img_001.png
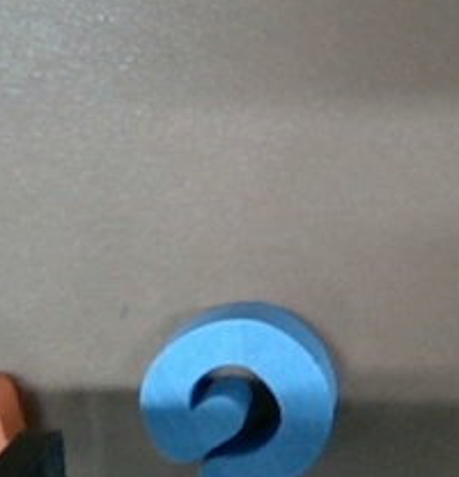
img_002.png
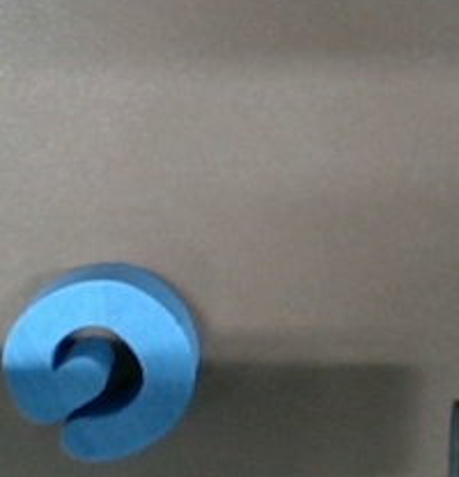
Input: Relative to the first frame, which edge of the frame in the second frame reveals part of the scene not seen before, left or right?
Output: Right.
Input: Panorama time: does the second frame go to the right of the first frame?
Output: Yes.
